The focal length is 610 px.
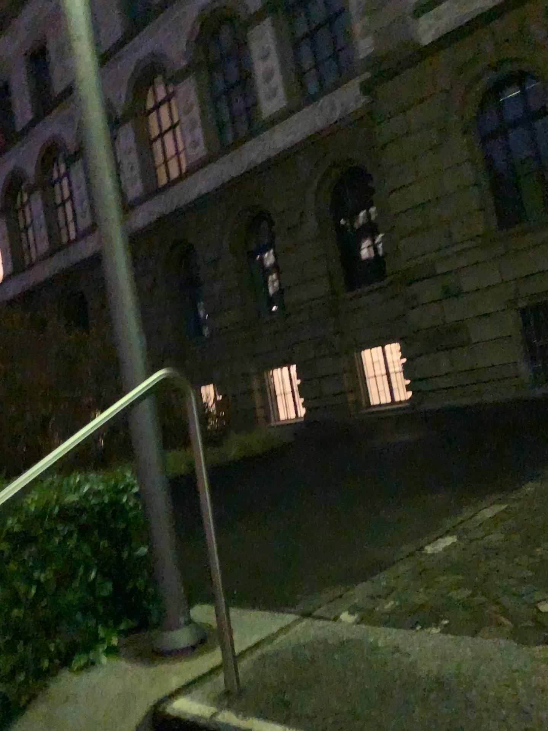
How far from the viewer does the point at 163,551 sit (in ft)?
7.66

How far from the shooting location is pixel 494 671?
65.7 inches

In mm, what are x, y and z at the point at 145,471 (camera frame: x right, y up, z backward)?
(-482, -430, -2303)

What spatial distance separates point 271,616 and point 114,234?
1.62 meters

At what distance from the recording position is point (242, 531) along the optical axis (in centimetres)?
432

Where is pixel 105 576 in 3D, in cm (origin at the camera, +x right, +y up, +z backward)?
(-68, -89, -248)

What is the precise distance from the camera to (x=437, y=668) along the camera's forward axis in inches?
69.0

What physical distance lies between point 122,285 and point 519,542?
2041 millimetres

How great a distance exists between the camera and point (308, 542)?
359 centimetres

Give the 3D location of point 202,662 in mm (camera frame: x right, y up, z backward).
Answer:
(-241, -1048, -2090)

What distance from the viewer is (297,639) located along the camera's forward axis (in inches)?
84.1

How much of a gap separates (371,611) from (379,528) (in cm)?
131

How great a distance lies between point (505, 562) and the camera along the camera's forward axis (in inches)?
98.0

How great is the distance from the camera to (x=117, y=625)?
2.47 metres

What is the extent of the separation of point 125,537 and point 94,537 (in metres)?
0.13

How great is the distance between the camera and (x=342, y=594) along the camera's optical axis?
2533 mm
